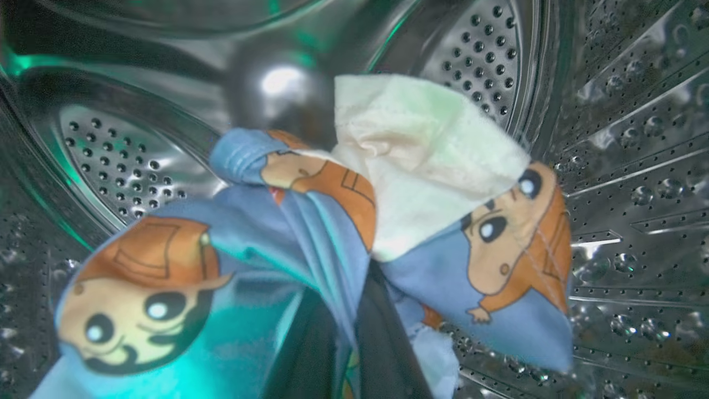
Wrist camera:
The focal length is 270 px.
Input: Estimate depth: the point at (118, 99).
Output: 240 millimeters.
Input: If I'm looking through this camera, how far away is the point at (179, 91)?
Output: 243 millimeters.
Input: distance the point at (118, 99) and the point at (638, 21)
Output: 422 millimeters.
Input: Please tell me the depth of the point at (555, 40) as seen from the camera.
Output: 238 millimeters.
Input: Going by depth from the camera, is the point at (638, 21) the nearer one relative to the point at (58, 112)?
Output: Yes.
Input: What's the distance to the point at (595, 284) from the camera position?
Output: 202 millimeters.
Input: What's the as-the-crow-flies distance from the point at (58, 112) to the point at (624, 182)?
Output: 479 millimeters.
Input: Depth reading at the point at (624, 182)?
Output: 199 millimeters.
